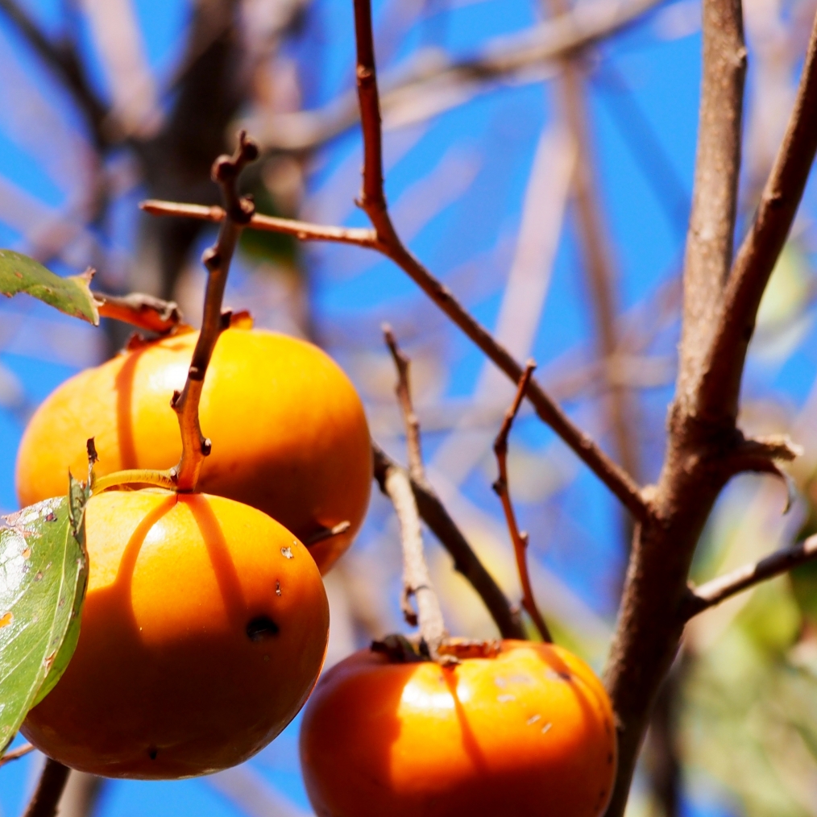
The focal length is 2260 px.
What's the distance to the green leaf near x=1, y=625 from the camera position (metres)? Number only.
0.398

What's the distance to the ripe persimmon near x=242, y=418 from the camera position (metres)? Number only.
0.451

What's the distance to the thin twig near x=425, y=274 from the camera position (metres)? Number only.
0.486

